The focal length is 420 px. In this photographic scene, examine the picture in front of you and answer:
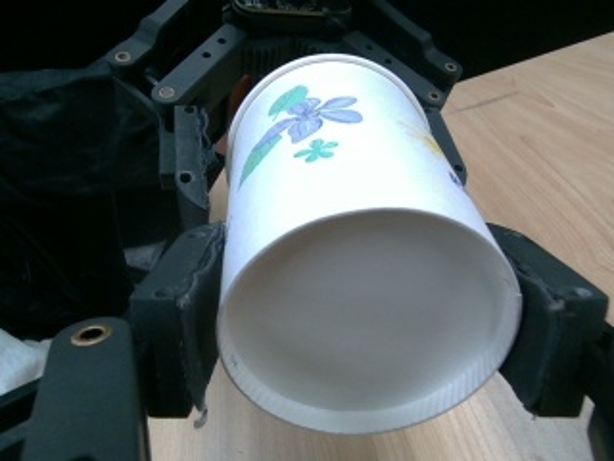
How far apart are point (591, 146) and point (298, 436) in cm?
33.3

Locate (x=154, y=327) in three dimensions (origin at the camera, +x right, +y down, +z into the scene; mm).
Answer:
(-24, 15, 67)

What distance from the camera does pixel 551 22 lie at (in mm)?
739

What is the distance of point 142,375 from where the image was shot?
0.065m

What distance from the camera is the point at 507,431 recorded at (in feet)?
0.660

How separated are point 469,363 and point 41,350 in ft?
1.111

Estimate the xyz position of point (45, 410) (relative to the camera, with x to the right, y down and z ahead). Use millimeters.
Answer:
(-32, 22, 52)

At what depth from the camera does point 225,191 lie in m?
0.467

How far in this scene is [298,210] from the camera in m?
0.064

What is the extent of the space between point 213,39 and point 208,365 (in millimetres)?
122

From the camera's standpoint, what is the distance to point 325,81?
94mm

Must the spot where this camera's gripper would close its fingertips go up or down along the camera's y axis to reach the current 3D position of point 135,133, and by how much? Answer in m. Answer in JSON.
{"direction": "up", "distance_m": 0.076}

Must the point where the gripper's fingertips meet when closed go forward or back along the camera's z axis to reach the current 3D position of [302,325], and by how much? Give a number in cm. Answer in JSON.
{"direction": "back", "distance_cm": 4.0}

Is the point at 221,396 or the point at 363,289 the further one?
the point at 221,396

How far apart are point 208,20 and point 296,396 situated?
150 mm

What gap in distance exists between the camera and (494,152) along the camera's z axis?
0.384m

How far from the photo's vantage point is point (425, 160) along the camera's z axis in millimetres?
76

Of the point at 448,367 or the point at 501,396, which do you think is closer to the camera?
the point at 448,367

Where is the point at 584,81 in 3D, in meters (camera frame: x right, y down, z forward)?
(0.296, -0.159, 0.437)

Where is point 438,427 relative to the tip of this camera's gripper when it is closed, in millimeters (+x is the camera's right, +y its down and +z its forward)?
(57, 95, 100)

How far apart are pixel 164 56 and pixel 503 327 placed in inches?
5.62

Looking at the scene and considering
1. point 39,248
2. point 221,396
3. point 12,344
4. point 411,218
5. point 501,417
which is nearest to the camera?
point 411,218

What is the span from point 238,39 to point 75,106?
198 mm

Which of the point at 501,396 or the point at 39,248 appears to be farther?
the point at 39,248

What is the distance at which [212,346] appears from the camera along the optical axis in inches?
3.07

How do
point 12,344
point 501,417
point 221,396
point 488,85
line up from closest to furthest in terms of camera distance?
1. point 501,417
2. point 221,396
3. point 12,344
4. point 488,85

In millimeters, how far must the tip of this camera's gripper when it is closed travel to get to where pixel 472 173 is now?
295
